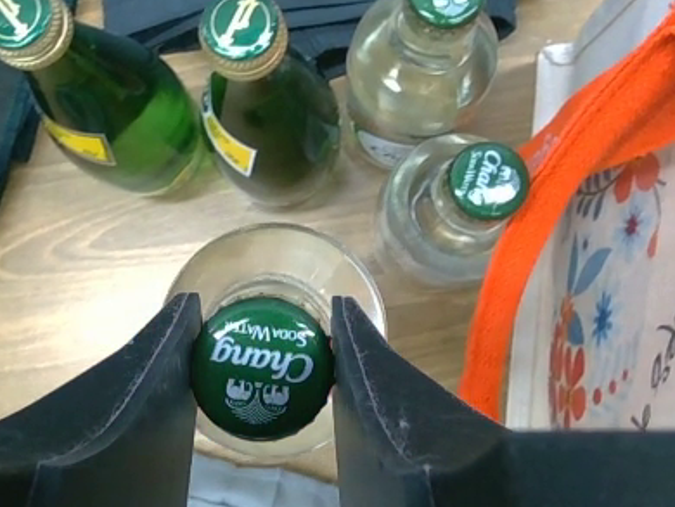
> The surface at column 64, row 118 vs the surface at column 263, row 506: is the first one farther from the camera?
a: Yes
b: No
a
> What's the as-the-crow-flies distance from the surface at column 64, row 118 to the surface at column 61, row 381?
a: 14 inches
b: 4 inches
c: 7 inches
c
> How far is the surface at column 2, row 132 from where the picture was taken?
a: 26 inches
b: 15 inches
b
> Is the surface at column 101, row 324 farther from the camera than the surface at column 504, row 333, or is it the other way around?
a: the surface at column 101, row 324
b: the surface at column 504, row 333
a
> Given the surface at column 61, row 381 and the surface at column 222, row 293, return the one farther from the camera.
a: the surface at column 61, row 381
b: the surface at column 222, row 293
a
